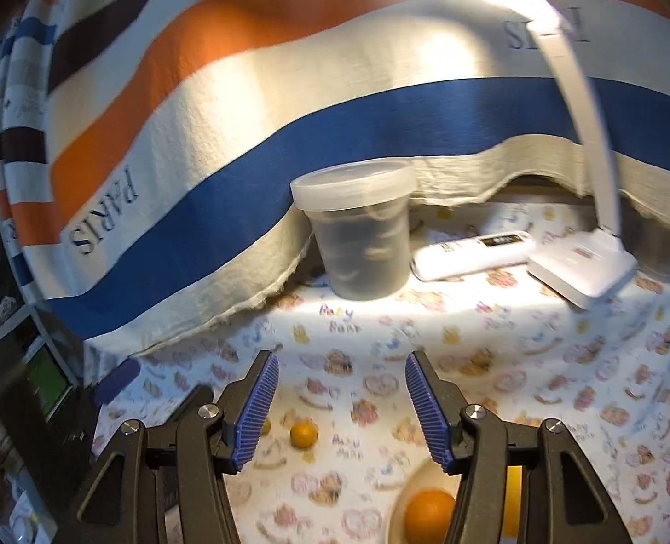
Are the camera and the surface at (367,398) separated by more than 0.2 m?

yes

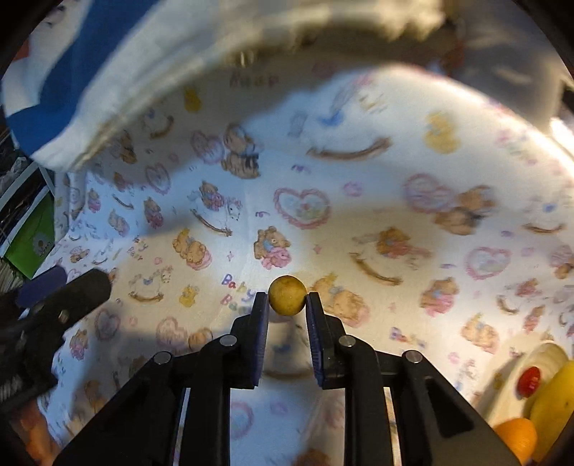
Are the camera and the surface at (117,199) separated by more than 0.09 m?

yes

